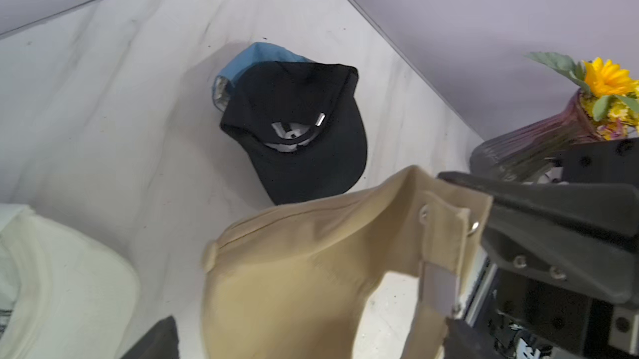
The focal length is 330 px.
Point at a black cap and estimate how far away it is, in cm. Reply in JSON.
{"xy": [290, 115], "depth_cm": 52.8}
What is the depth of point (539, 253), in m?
0.148
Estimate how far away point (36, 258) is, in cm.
31.1
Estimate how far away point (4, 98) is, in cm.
40.2
